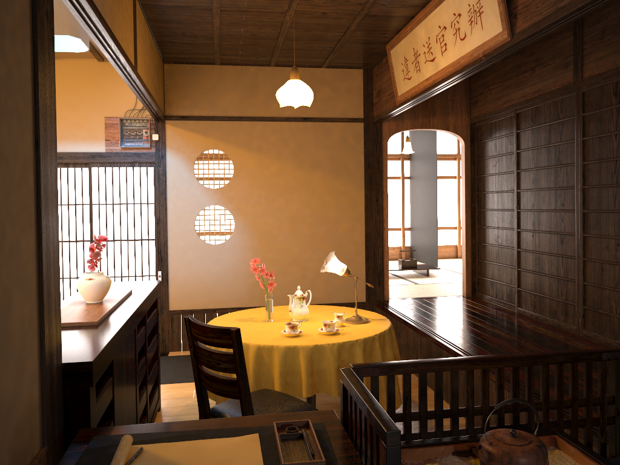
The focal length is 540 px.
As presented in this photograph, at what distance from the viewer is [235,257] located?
577 centimetres

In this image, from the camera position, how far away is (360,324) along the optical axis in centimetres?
372

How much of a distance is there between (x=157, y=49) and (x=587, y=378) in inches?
178

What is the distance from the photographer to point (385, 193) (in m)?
6.03

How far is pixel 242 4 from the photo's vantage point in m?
4.04

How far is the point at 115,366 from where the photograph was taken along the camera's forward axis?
2418 mm

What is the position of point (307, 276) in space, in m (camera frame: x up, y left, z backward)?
(-0.65, 0.02, -5.90)

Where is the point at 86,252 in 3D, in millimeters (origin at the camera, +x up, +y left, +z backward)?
(-492, 3064, -7369)

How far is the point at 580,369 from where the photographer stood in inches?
137

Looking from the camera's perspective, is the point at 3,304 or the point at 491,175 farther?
the point at 491,175

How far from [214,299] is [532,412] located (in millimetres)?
4131

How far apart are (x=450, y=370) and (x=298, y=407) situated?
3.59ft

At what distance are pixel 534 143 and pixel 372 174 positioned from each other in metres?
1.74

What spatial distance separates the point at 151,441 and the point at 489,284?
16.1 ft

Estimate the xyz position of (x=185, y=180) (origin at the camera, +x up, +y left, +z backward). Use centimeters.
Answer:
(39, 132, -567)

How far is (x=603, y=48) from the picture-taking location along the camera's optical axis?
158 inches

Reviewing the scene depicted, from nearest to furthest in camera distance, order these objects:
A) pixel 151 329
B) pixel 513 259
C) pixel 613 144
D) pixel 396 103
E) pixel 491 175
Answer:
pixel 151 329, pixel 613 144, pixel 396 103, pixel 513 259, pixel 491 175

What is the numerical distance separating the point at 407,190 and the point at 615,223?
11.0 metres

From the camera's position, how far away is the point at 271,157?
582 centimetres

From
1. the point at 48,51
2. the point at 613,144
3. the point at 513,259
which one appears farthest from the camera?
the point at 513,259

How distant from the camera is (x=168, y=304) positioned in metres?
5.66

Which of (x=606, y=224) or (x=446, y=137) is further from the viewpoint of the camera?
(x=446, y=137)
